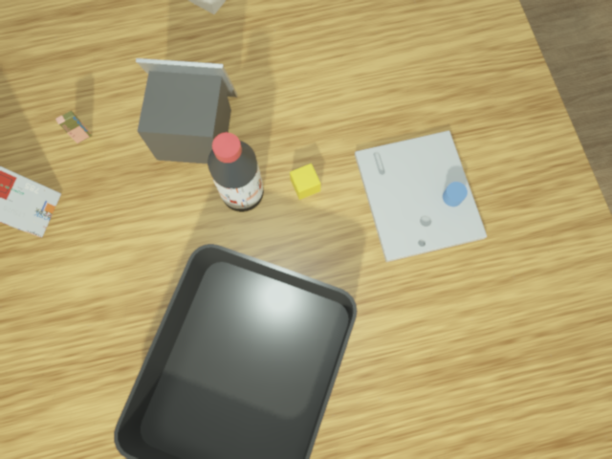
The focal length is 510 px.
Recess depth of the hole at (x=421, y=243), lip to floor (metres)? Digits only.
0.009
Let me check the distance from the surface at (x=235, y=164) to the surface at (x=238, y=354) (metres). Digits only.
0.233
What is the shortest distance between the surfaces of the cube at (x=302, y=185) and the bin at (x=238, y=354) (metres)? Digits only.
0.109
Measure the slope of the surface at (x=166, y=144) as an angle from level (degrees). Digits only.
90
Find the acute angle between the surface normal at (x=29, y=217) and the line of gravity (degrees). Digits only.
50
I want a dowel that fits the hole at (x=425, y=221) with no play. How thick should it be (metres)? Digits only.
0.016
